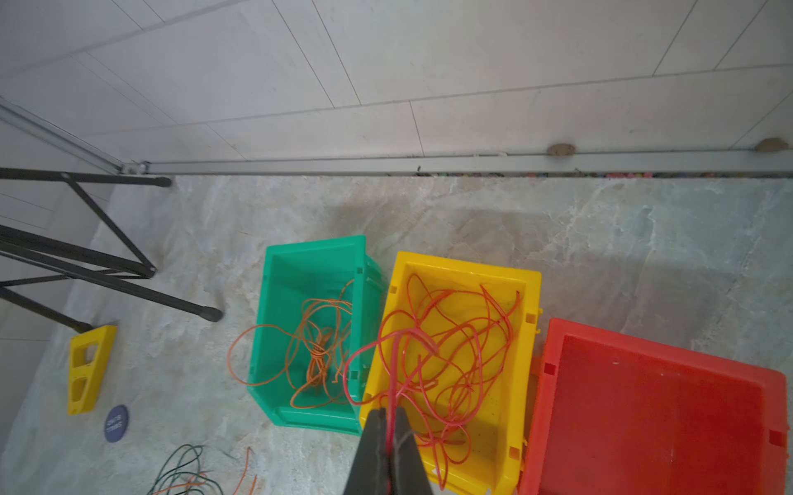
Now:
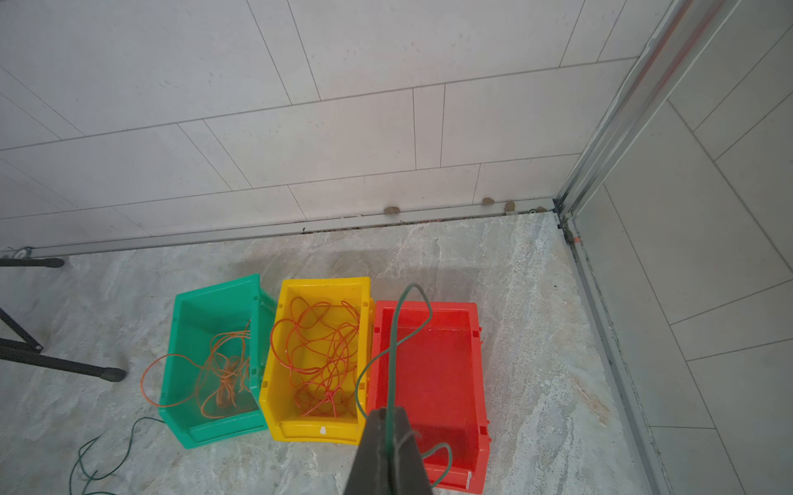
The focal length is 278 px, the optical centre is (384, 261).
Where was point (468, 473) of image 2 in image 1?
out of view
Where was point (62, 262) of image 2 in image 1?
[170, 182]
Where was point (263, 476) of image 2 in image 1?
hidden
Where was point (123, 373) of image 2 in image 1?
[219, 313]
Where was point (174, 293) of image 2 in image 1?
[267, 235]
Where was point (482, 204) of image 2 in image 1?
[753, 151]
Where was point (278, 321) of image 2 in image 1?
[389, 312]
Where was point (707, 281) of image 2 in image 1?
out of view
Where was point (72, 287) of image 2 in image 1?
[178, 210]
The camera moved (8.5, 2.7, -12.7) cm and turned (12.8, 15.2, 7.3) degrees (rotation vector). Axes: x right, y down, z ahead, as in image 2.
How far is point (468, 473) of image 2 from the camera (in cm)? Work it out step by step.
Match in image 1: out of view, so can't triangulate
Depth by eye ~ 28.7 cm
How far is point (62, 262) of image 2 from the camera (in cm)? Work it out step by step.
Match in image 1: (170, 182)
Lens distortion: small
Corrected for the turn = (170, 182) rotated by (-12.8, -15.2, -7.3) degrees = (22, 273)
Parallax in x = 22 - 62 = -40 px
Pixels from centre = 22 - 384 = -362 px
Depth = (focal length * move right - pixels from centre * move ahead) / parallax = (278 * 8.5 - (-362) * (-12.7)) / (-40) = (2363 - 4597.4) / (-40) = -2234.4 / (-40) = 55.9 cm
